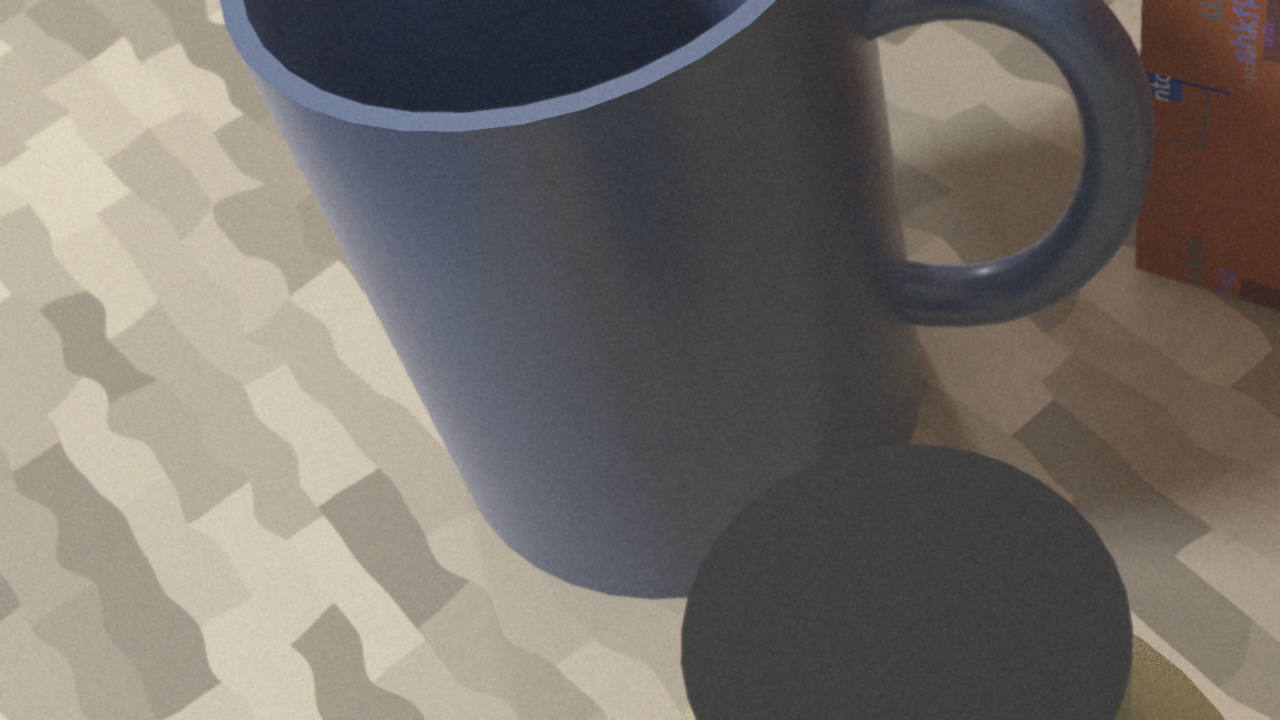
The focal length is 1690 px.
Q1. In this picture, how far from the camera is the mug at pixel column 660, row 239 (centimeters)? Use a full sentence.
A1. The picture puts the mug at pixel column 660, row 239 at a depth of 20.9 centimeters.

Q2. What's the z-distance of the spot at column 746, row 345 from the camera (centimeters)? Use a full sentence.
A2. The camera is separated from the spot at column 746, row 345 by 22.9 centimeters.

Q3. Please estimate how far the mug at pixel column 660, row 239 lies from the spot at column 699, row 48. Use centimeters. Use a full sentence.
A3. Measured in 3D, the distance from the mug at pixel column 660, row 239 to the spot at column 699, row 48 is 2.7 centimeters.

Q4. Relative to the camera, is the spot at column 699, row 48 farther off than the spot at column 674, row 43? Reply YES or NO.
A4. NO

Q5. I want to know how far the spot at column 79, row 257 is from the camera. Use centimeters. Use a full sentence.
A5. In this image, the depth of the spot at column 79, row 257 is roughly 35.5 centimeters.

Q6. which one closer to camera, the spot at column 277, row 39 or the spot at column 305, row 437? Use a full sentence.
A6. Of the spot at column 277, row 39 and the spot at column 305, row 437, nearest the camera position is the spot at column 277, row 39.

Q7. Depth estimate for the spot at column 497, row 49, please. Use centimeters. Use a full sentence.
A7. Looking through the camera, the spot at column 497, row 49 is about 28.0 centimeters away.

